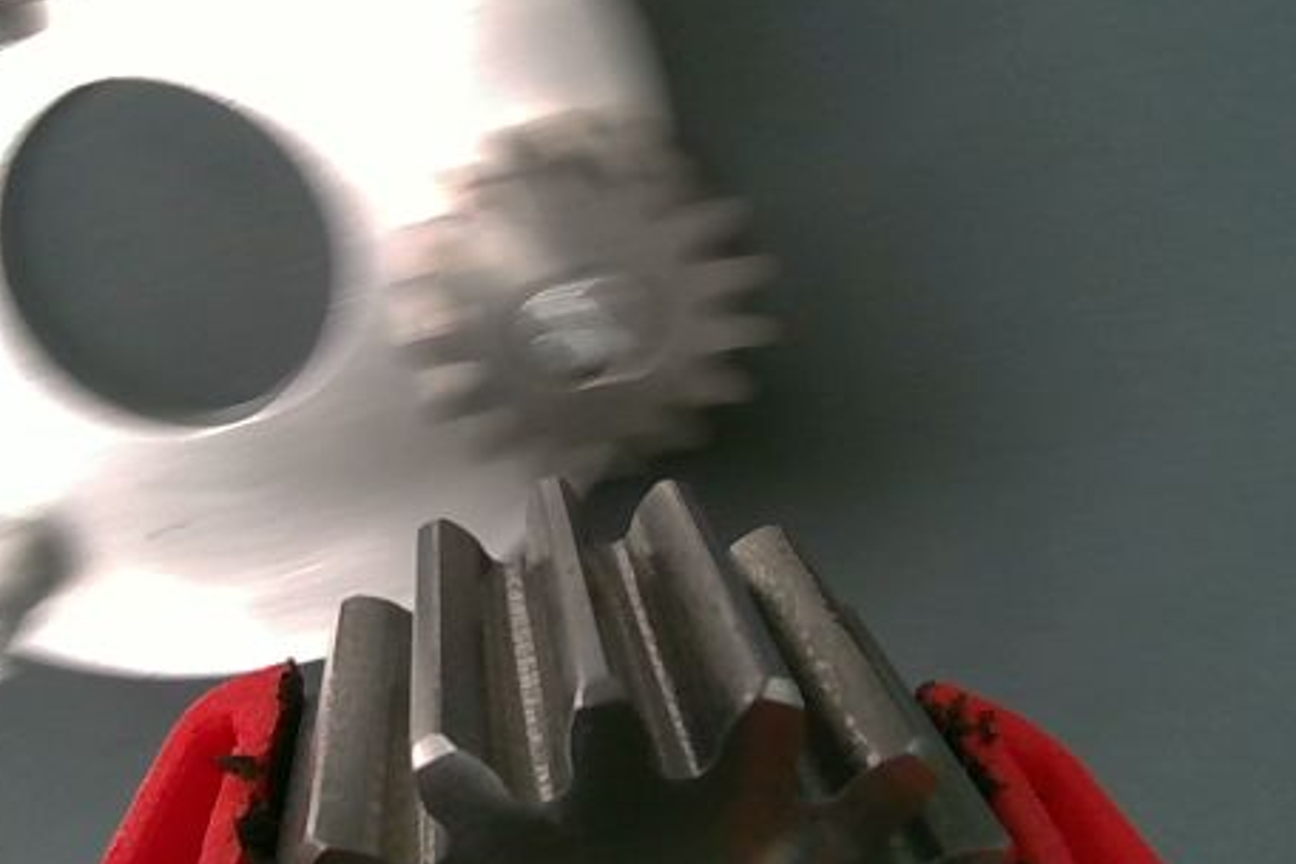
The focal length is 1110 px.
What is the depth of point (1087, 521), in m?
0.193
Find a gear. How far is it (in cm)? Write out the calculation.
Pixel: (635, 848)
Edge pixels: (288, 801), (984, 801)
Apparent span = 984 - 288 = 696 px
Real span: about 4.6 cm
Distance = focal length * real span / apparent span = 1110 * 4.6 / 696 = 7.3 cm
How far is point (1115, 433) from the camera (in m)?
0.186
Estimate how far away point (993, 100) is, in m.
0.160
